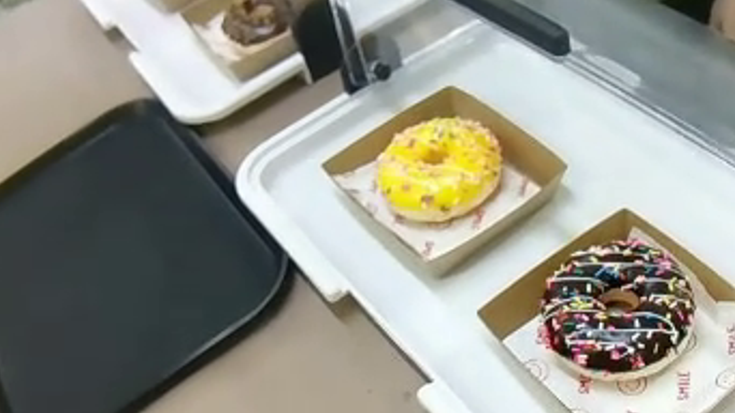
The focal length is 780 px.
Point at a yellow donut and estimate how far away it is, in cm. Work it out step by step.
Pixel: (439, 168)
Endpoints: (377, 169), (499, 169)
Size in pixels = 499 - 377 = 122 px
Real size ~ 8.8 cm
Depth = focal length * real size / size in pixels = 780 * 8.8 / 122 = 56.3 cm
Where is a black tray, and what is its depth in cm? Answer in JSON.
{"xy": [114, 265], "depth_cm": 62.3}
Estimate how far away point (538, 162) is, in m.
0.555
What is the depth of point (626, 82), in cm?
36.2
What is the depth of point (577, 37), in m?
0.386
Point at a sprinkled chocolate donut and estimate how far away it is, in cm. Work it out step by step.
Pixel: (617, 304)
Endpoints: (542, 308), (693, 308)
Size in pixels = 693 - 542 = 151 px
Real size ~ 9.0 cm
Depth = focal length * real size / size in pixels = 780 * 9.0 / 151 = 46.5 cm
